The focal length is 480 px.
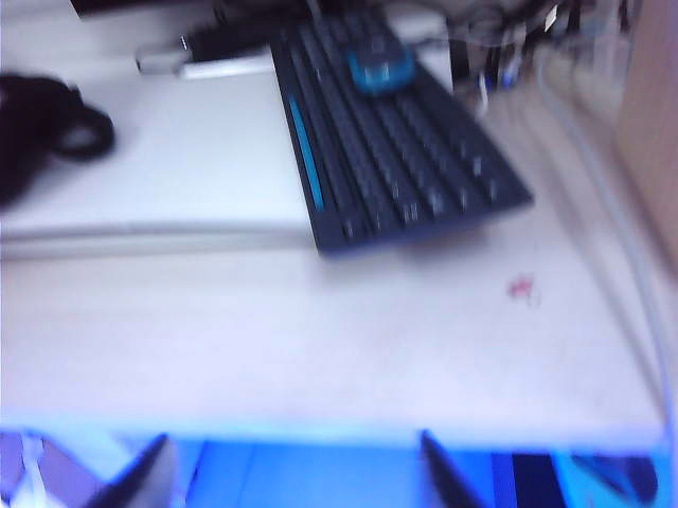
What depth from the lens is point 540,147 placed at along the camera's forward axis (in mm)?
471

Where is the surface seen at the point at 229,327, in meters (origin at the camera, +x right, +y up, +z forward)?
(-0.087, -0.057, 0.362)

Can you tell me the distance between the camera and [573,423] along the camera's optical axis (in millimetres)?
265

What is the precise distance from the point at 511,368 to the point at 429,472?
230 mm

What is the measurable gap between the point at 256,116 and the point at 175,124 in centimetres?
9.6

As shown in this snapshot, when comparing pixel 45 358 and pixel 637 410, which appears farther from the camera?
pixel 45 358

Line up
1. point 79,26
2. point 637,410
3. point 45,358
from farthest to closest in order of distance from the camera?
1. point 79,26
2. point 45,358
3. point 637,410

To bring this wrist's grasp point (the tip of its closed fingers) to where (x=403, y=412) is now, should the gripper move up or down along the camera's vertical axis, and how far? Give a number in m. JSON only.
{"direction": "down", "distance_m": 0.058}

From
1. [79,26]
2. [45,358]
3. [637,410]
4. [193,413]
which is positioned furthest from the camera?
[79,26]

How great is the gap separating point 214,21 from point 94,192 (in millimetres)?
379

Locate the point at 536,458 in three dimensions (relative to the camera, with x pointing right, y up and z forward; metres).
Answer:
(0.217, -0.234, 0.548)

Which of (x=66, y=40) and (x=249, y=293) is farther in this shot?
(x=66, y=40)

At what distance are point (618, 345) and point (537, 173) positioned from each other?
7.64 inches

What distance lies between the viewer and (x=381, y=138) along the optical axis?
0.38 m

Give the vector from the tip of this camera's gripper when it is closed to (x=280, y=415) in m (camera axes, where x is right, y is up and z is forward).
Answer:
(-0.031, -0.064, 0.204)

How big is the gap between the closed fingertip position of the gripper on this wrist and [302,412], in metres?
0.21

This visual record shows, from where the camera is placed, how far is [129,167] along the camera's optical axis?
1.540ft

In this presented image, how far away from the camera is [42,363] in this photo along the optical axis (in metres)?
0.37

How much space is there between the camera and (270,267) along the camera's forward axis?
1.329 ft

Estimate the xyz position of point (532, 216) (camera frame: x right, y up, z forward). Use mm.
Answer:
(154, 30, 397)

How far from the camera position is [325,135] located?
400mm

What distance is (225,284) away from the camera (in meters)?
0.40

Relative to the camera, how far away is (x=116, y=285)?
42.4 centimetres

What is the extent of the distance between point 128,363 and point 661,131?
0.42m

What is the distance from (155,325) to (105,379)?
5.2cm

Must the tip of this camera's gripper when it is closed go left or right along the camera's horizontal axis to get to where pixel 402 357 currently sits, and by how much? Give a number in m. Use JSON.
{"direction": "right", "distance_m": 0.046}
